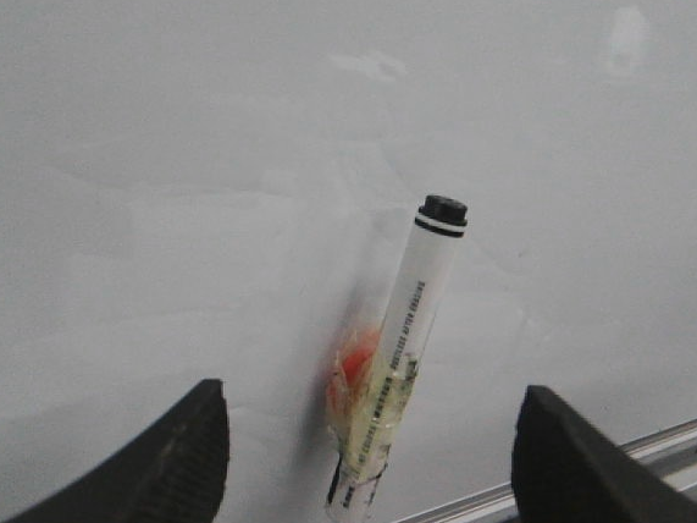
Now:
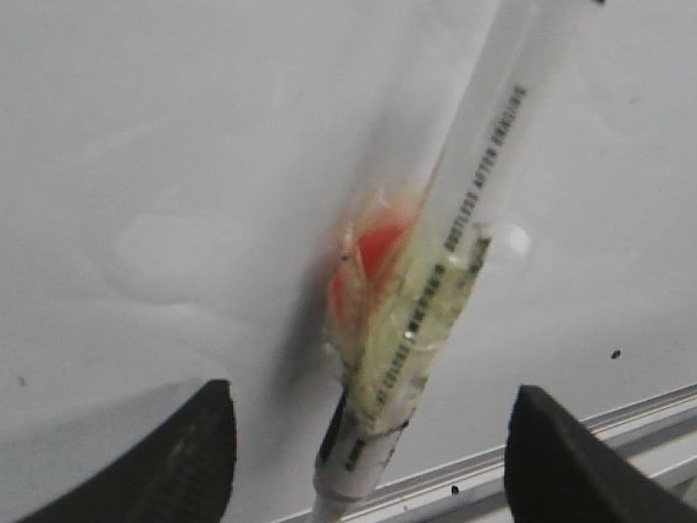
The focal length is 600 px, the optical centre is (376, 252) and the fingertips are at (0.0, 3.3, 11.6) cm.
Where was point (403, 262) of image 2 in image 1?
[368, 375]
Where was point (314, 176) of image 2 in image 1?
[313, 329]
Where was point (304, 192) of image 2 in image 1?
[308, 338]
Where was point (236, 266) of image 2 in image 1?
[270, 384]
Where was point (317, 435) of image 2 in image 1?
[326, 487]
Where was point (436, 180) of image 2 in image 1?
[383, 328]
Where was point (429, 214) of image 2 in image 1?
[380, 348]
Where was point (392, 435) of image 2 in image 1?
[370, 483]
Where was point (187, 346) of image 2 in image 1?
[242, 433]
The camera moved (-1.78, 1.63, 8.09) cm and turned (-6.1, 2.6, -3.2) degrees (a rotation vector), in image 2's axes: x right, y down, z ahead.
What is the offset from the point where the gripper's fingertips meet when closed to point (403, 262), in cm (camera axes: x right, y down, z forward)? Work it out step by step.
Same point in image 1: (368, 375)
Lens distortion: small
Without the rotation = (368, 375) rotated by (6.1, -2.6, 3.2) degrees = (336, 308)
Shift in x = 336 − 403 = -67 px
Pixels from centre = 336 − 376 = -40 px
Depth = (focal length × move right − pixels from centre × move ahead) / shift = (600 × (-1.78) − (-40) × 8.09) / (-67) = (-1068 − (-323.6)) / (-67) = -744.4 / (-67) = 11.1 cm
Right of the camera = (x − centre x) × depth / focal length = (403 − 376) × 11.1 / 600 = 0.5 cm
Down from the camera = (y − centre y) × depth / focal length = (262 − 252) × 11.1 / 600 = 0.2 cm
From the fingertips = (right, down, depth) − fingertips = (0.5, 0.2, 11.1) − (0.0, 3.3, 11.6) = (0.5, -3.1, -0.5) cm
Would the fingertips close on that exact spot? no
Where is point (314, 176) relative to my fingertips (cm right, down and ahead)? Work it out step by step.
Same point in image 1: (313, 329)
Lens distortion: small
Without the rotation = (313, 329) rotated by (6.1, -2.6, 3.2) degrees = (283, 261)
Shift in y = 261 − 176 = 85 px
Pixels from centre = 261 − 252 = 9 px
Depth = (focal length × move down − pixels from centre × move ahead) / shift = (600 × 1.63 − 9 × 8.09) / 85 = (978 − 72.81) / 85 = 905.19 / 85 = 10.6 cm
Right of the camera = (x − centre x) × depth / focal length = (314 − 376) × 10.6 / 600 = -1.1 cm
Down from the camera = (y − centre y) × depth / focal length = (176 − 252) × 10.6 / 600 = -1.3 cm
From the fingertips = (right, down, depth) − fingertips = (-1.1, -1.3, 10.6) − (0.0, 3.3, 11.6) = (-1.1, -4.6, -1.0) cm
Would the fingertips close on that exact spot? no
